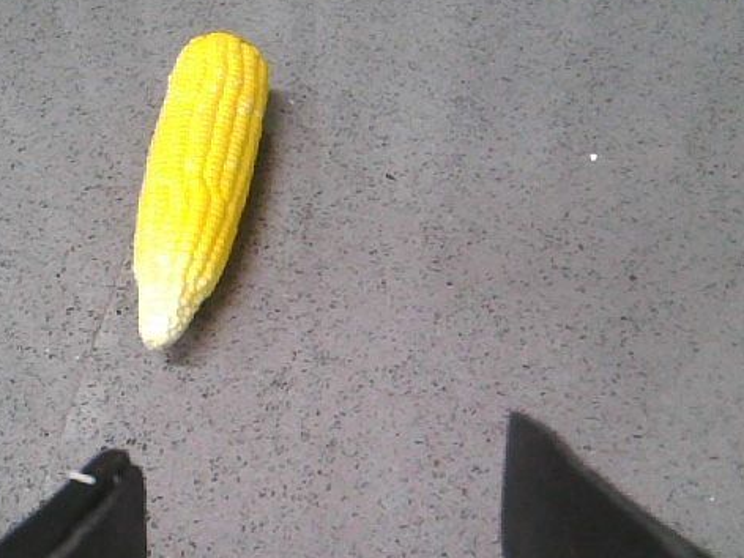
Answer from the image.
Determine the lateral and vertical displacement of the end effector required to align it with the corn in the tool frame.
Left: 55 mm, up: 2 mm

Tell me how much farther the gripper must advance to line up with the corn.
Approximately 248 mm

